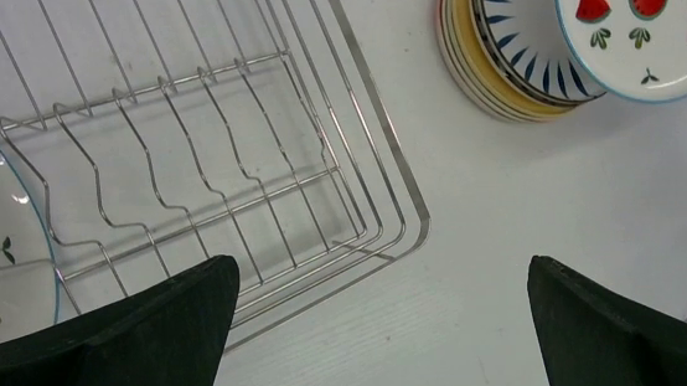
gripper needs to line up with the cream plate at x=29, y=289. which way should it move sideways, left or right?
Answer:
Left
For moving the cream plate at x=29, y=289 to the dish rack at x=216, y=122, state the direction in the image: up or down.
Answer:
Up
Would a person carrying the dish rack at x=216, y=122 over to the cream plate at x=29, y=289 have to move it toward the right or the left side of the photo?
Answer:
Left
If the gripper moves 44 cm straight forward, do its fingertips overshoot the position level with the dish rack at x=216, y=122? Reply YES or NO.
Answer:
YES
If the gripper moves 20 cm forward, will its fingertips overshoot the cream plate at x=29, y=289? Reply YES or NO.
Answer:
YES
